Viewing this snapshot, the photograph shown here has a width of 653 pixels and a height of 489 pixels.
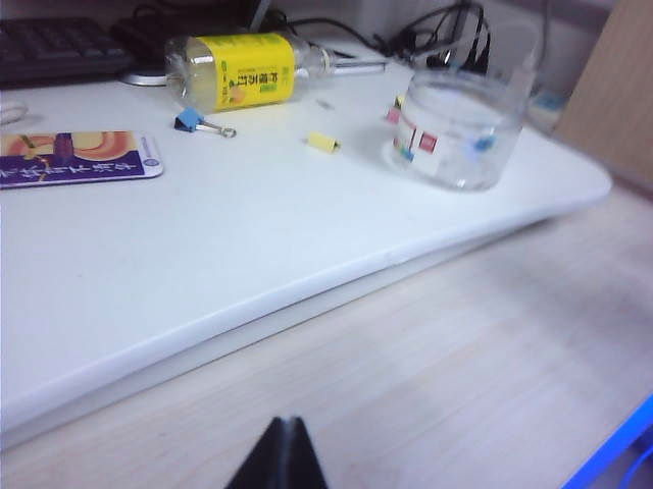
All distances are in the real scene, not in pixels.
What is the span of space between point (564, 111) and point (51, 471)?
2.177ft

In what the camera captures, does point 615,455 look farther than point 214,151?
No

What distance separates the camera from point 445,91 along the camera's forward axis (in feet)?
1.192

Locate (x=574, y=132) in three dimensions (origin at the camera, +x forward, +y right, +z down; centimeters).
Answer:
(62.1, 31.9, -15.1)

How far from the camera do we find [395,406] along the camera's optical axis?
28.2 centimetres

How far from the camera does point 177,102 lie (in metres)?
0.428

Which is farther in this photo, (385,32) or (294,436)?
(385,32)

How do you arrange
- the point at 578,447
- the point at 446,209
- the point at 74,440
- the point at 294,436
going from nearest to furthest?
the point at 294,436 < the point at 74,440 < the point at 578,447 < the point at 446,209

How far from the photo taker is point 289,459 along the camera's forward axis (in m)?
0.083

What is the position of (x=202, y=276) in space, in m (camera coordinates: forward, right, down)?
(0.260, -0.074, 0.017)

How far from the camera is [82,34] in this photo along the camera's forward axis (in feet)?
1.481

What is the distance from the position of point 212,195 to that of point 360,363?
15.3 cm

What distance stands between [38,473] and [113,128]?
254mm

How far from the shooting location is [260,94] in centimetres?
43.8

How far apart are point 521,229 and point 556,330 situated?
13.4 centimetres

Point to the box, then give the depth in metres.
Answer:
(459,126), 0.356 metres

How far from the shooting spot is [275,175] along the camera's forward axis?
1.170ft

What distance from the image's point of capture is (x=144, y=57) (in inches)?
18.05
